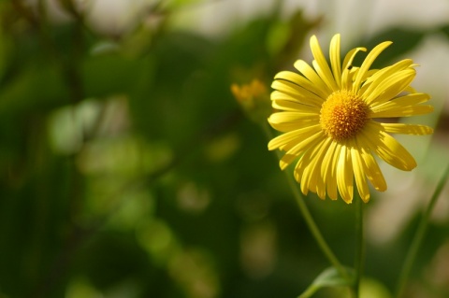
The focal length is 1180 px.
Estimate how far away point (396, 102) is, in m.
0.33
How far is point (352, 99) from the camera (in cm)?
33.6
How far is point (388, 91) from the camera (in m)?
0.32
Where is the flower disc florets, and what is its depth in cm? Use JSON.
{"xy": [342, 115], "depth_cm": 33.6}
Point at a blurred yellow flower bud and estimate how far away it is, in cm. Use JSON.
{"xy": [253, 100], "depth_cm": 39.7}
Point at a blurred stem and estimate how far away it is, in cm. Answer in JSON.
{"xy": [309, 218], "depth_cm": 37.7}
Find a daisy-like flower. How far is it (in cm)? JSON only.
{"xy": [343, 120], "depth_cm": 33.9}
